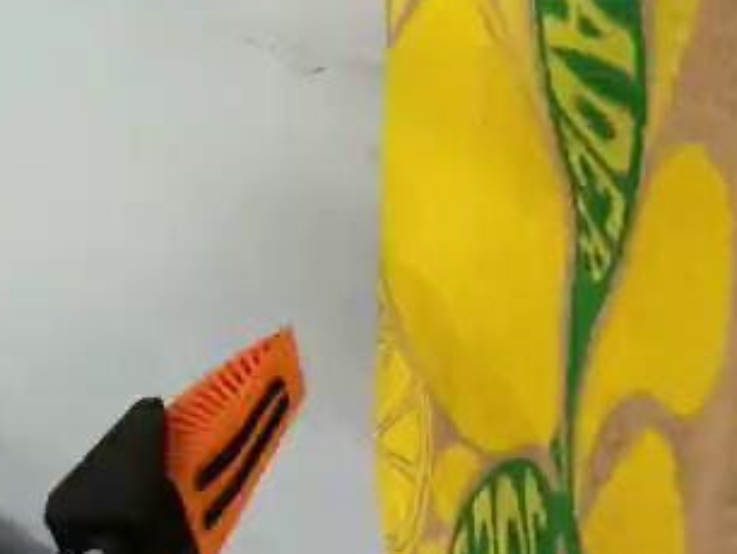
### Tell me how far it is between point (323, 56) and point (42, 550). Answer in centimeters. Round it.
41 centimeters.

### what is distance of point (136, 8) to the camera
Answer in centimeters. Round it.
34 centimeters.

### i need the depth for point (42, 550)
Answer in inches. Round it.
20 inches.

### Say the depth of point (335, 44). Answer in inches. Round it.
12 inches.

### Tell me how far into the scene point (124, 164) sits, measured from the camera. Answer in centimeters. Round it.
37 centimeters.

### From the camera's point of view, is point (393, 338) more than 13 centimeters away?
Yes.

